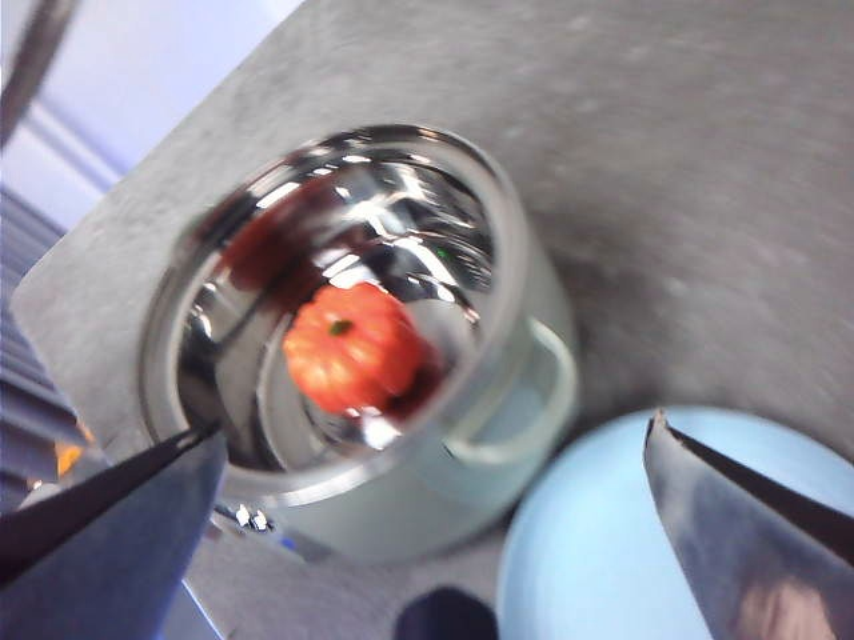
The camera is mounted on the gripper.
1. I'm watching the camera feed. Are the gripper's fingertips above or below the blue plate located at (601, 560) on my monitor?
Above
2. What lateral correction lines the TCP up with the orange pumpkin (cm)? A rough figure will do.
Left: 5 centimeters
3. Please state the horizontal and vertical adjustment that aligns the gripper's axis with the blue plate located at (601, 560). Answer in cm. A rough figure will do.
Right: 9 centimeters, then down: 17 centimeters
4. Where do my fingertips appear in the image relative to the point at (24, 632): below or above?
Above
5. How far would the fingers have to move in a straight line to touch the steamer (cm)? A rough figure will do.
16 centimeters
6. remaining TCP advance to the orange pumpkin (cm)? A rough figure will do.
19 centimeters
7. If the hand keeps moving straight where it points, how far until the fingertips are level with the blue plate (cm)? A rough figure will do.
14 centimeters
